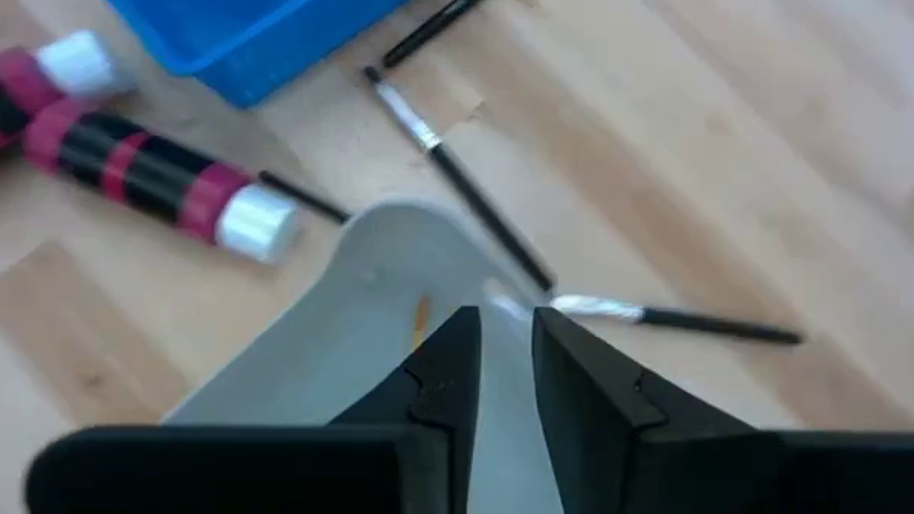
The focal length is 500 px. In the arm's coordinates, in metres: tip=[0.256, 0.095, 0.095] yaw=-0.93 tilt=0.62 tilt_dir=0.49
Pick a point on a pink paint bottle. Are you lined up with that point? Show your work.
Pink paint bottle: pixel (25, 80)
Where the gripper would land, going straight down: (458, 347)
Offset right in the image ≈ -0.170 m
Offset up in the image ≈ 0.097 m
Image right, in the arm's axes = (cos(yaw), sin(yaw)) = (cos(-0.93), sin(-0.93)) = (0.598, -0.802)
Image up, in the arm's axes = (-sin(yaw), cos(yaw)) = (0.802, 0.598)
Move = offset right × image right + offset up × image up = -0.170 × (0.598, -0.802) + 0.097 × (0.802, 0.598) = (-0.024, 0.194) m
Goal = tip + move = (0.256, 0.095) + (-0.024, 0.194) = (0.232, 0.289) m
Distance to move = √((-0.024)² + 0.194²) = 0.195 m
Lined up (within 0.02 m)? 0.195 ≥ 0.02, so no
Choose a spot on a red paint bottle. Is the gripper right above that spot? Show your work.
Red paint bottle: pixel (86, 145)
Where the gripper would land, going straight down: (458, 347)
Offset right in the image ≈ -0.144 m
Offset up in the image ≈ 0.071 m
Image right, in the arm's axes = (cos(yaw), sin(yaw)) = (cos(-0.93), sin(-0.93)) = (0.598, -0.802)
Image up, in the arm's axes = (-sin(yaw), cos(yaw)) = (0.802, 0.598)
Move = offset right × image right + offset up × image up = -0.144 × (0.598, -0.802) + 0.071 × (0.802, 0.598) = (-0.029, 0.158) m
Goal = tip + move = (0.256, 0.095) + (-0.029, 0.158) = (0.227, 0.253) m
Distance to move = √((-0.029)² + 0.158²) = 0.161 m
Lined up (within 0.02 m)? 0.161 ≥ 0.02, so no
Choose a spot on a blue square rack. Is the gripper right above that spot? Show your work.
Blue square rack: pixel (289, 17)
Where the gripper would land, going straight down: (458, 347)
Offset right in the image ≈ -0.069 m
Offset up in the image ≈ 0.115 m
Image right, in the arm's axes = (cos(yaw), sin(yaw)) = (cos(-0.93), sin(-0.93)) = (0.598, -0.802)
Image up, in the arm's axes = (-sin(yaw), cos(yaw)) = (0.802, 0.598)
Move = offset right × image right + offset up × image up = -0.069 × (0.598, -0.802) + 0.115 × (0.802, 0.598) = (0.051, 0.124) m
Goal = tip + move = (0.256, 0.095) + (0.051, 0.124) = (0.307, 0.219) m
Distance to move = √(0.051² + 0.124²) = 0.134 m
Lined up (within 0.02 m)? 0.134 ≥ 0.02, so no
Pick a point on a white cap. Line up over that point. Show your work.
White cap: pixel (258, 217)
Where the gripper would land, going straight down: (458, 347)
Offset right in the image ≈ -0.080 m
Offset up in the image ≈ 0.047 m
Image right, in the arm's axes = (cos(yaw), sin(yaw)) = (cos(-0.93), sin(-0.93)) = (0.598, -0.802)
Image up, in the arm's axes = (-sin(yaw), cos(yaw)) = (0.802, 0.598)
Move = offset right × image right + offset up × image up = -0.080 × (0.598, -0.802) + 0.047 × (0.802, 0.598) = (-0.010, 0.092) m
Goal = tip + move = (0.256, 0.095) + (-0.010, 0.092) = (0.246, 0.187) m
Distance to move = √((-0.010)² + 0.092²) = 0.093 m
Already lined up (within 0.02 m)? 0.093 ≥ 0.02, so no
